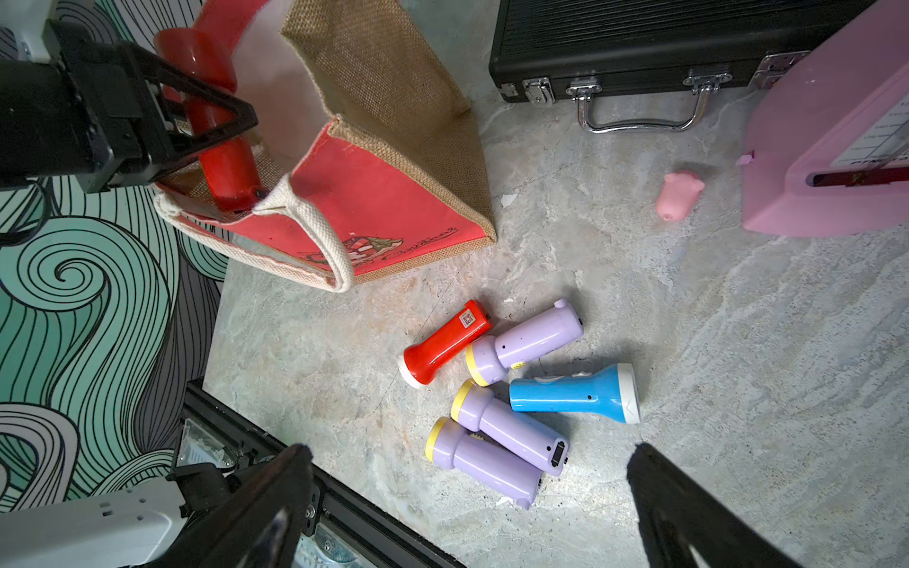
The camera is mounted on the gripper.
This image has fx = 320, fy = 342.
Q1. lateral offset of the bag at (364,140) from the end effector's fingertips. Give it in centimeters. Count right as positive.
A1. -6

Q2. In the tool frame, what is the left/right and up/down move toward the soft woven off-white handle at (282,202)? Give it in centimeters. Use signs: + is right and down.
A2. (-12, -4)

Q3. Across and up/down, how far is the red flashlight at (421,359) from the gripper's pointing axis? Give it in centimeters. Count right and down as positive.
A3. (-5, 15)

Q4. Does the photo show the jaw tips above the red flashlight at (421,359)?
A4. no

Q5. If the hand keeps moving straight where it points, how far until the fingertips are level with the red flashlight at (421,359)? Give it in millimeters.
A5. 228

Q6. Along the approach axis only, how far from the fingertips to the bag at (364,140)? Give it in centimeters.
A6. 15

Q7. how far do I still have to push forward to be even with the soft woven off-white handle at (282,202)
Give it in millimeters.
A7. 139

